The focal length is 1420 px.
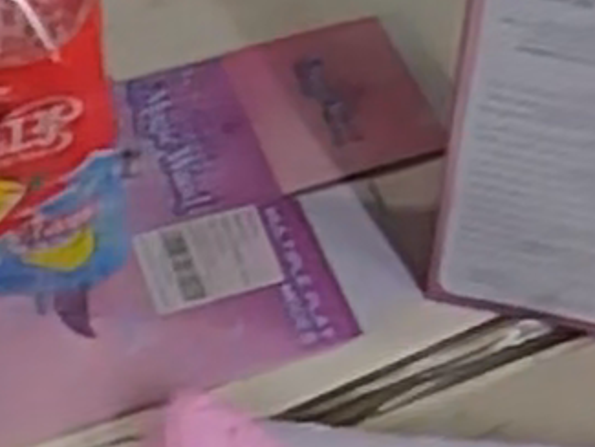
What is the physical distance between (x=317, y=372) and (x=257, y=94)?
180mm

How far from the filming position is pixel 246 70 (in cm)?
79.4

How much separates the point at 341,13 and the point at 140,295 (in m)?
0.229

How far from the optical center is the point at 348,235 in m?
0.736

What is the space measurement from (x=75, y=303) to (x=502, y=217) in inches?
8.23

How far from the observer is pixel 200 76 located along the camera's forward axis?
0.791 metres

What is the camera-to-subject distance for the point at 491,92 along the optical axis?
584mm

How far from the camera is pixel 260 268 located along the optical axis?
2.338ft

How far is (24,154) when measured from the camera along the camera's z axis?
61.0cm

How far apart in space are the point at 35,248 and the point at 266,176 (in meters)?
0.143

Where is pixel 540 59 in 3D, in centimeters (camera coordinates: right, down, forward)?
(9.7, -6.5, 56.2)

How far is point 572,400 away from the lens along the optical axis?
0.683 meters

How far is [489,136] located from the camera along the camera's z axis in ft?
1.987

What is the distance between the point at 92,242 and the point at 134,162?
9.9cm

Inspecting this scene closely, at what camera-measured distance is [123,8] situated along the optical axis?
2.704 ft

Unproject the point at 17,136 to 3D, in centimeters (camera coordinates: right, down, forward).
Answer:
(-11.9, -3.7, 60.3)

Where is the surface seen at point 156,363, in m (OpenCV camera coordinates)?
(-0.067, 0.066, 0.681)
